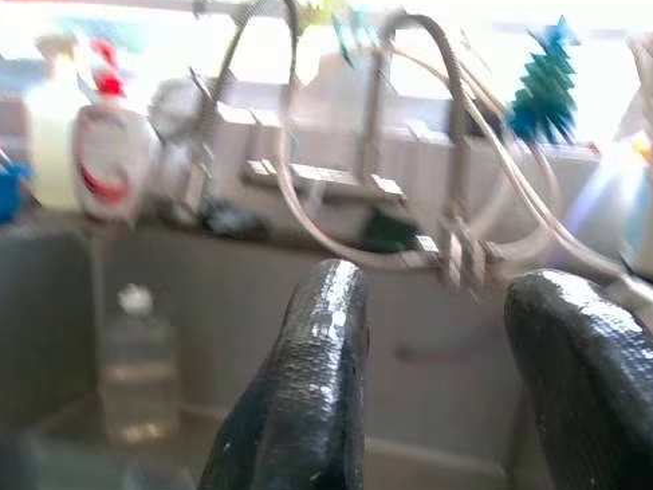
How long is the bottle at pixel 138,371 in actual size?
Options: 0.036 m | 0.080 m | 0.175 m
0.175 m
